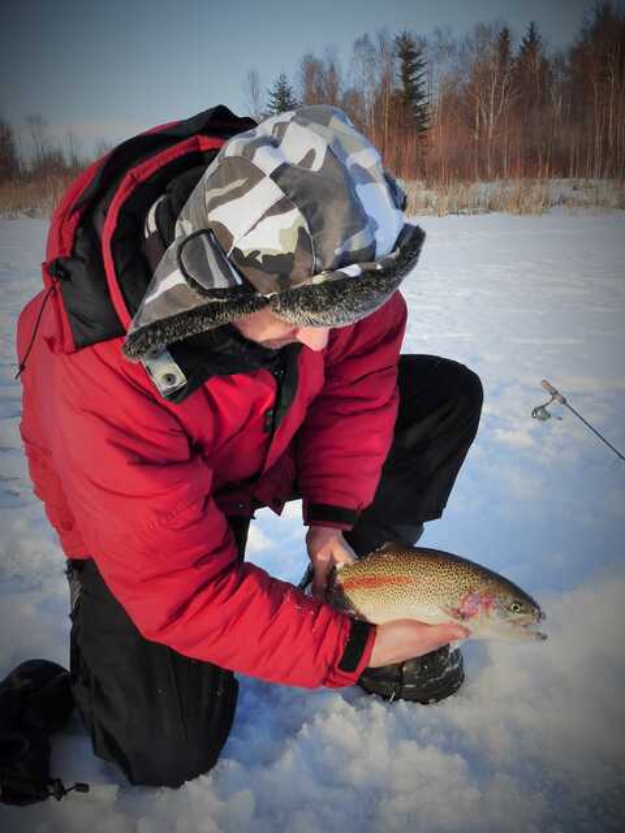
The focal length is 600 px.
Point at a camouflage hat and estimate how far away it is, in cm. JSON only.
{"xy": [283, 233], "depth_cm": 56.3}
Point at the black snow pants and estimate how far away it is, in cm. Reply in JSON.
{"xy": [201, 695], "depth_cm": 82.3}
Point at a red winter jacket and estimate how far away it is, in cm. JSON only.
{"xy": [205, 477], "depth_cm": 73.4}
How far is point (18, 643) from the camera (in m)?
0.97
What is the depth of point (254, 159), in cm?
57.4
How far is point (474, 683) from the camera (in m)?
0.90
